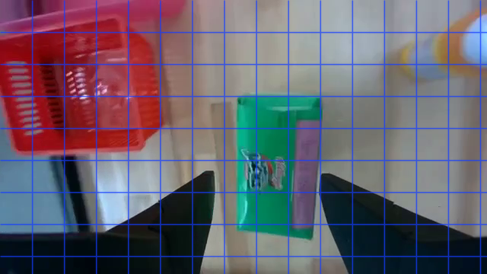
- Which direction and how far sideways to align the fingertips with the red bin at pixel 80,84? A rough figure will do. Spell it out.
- Left: twenty centimetres
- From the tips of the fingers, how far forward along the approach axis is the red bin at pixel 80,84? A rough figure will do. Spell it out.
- Eighteen centimetres
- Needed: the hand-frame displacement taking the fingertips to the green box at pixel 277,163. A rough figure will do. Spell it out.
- Right: one centimetre, up: zero centimetres and forward: one centimetre
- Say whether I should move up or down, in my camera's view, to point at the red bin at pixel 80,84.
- Up
